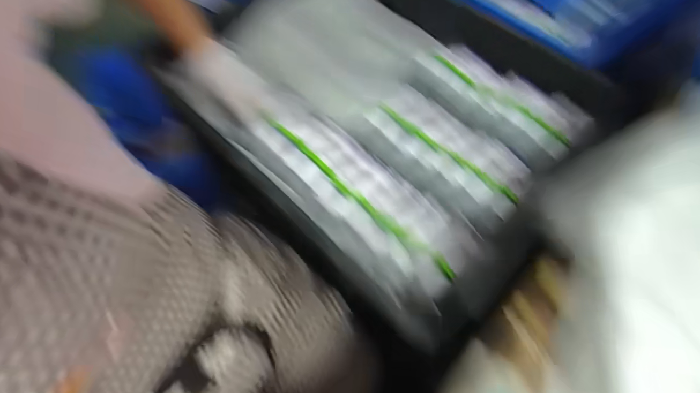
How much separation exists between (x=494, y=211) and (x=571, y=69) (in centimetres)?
25.8

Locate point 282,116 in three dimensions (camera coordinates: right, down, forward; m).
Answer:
(-0.109, -0.128, 0.527)

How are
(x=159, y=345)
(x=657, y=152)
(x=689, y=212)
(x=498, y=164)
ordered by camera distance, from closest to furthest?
(x=159, y=345)
(x=689, y=212)
(x=657, y=152)
(x=498, y=164)

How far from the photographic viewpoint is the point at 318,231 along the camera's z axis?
37.6cm

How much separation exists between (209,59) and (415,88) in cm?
31.9

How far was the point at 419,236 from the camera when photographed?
0.441 meters

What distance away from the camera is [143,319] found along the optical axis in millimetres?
289

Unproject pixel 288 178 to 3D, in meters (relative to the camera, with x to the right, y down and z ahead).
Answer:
(-0.089, -0.026, 0.479)

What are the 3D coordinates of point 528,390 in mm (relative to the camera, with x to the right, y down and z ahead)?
(140, 153, 259)

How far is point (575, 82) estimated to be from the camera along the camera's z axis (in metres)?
0.510

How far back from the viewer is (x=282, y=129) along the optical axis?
0.507m

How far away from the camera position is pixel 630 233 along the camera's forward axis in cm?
31.8

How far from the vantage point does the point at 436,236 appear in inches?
17.13

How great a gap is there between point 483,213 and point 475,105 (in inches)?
7.39

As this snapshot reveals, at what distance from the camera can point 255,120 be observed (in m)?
0.499

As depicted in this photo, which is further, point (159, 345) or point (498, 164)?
point (498, 164)

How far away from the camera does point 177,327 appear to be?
0.304m

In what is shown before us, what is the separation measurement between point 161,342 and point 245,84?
35.9 cm

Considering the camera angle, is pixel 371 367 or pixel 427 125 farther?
pixel 427 125

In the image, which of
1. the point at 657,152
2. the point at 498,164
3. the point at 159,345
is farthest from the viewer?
the point at 498,164

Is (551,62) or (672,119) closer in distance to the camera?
(672,119)

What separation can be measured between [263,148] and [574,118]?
1.623ft

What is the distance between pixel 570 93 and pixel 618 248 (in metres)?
0.321
